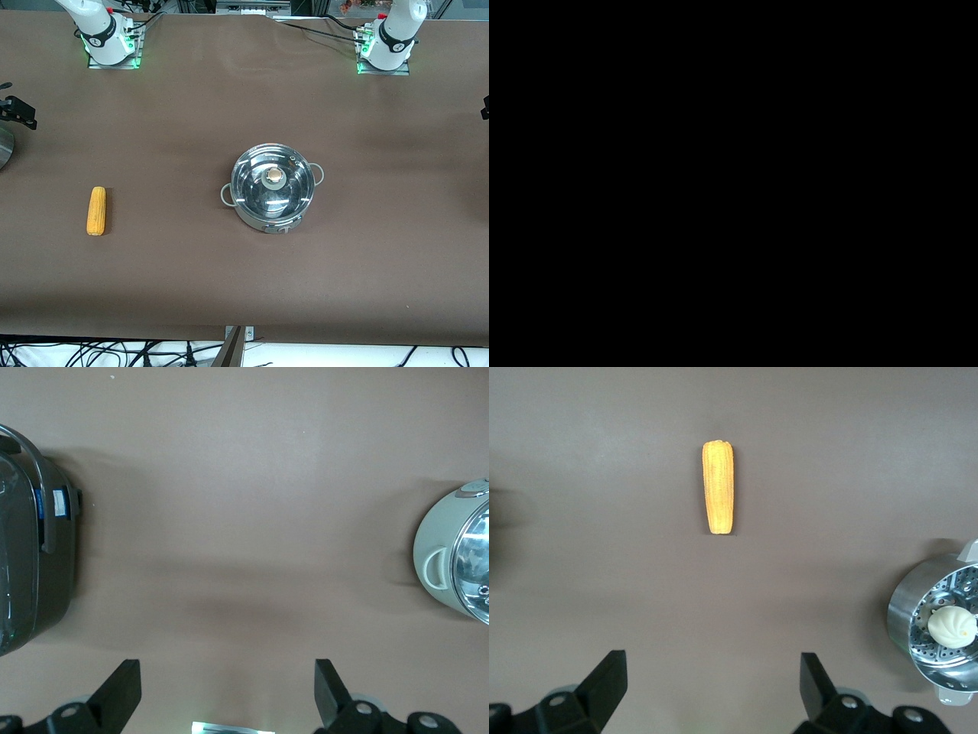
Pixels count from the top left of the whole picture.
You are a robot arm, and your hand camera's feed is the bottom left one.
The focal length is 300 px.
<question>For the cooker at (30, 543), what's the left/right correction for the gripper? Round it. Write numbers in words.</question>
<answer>Left by thirty-three centimetres</answer>
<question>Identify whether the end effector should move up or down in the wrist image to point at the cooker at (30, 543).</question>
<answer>Up</answer>
